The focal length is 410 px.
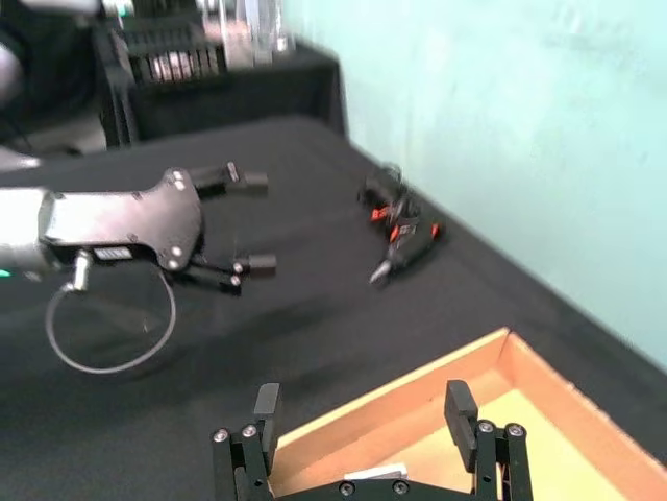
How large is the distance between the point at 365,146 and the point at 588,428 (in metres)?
1.001

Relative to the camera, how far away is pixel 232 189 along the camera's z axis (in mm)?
324

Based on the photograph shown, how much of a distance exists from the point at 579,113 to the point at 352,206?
0.378 m

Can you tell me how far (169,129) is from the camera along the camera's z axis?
103.3 centimetres

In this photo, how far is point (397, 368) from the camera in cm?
33.1

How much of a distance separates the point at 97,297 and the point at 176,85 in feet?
2.492

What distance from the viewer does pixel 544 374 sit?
289 mm

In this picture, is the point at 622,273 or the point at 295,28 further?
the point at 295,28

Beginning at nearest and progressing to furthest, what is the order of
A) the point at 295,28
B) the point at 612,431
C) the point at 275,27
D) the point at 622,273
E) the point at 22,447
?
the point at 612,431 → the point at 22,447 → the point at 622,273 → the point at 275,27 → the point at 295,28

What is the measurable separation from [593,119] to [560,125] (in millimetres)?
53

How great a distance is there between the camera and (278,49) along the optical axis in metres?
1.183

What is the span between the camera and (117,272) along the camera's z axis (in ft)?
1.347

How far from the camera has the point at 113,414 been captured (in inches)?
11.62

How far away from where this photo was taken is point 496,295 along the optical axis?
15.63 inches

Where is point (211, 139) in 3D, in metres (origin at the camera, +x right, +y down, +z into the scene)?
(-0.198, -0.183, 0.668)

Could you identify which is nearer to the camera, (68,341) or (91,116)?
(68,341)

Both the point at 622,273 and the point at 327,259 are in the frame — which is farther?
the point at 622,273

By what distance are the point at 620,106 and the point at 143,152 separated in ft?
2.243

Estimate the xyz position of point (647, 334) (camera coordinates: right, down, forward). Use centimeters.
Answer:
(46.7, 12.3, 60.3)

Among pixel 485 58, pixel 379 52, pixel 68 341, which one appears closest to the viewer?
pixel 68 341

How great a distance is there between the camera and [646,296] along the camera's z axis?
58.8cm

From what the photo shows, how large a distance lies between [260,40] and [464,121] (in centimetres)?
66.8

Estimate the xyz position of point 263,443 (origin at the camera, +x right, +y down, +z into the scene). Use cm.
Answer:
(-2.2, 6.1, 13.1)
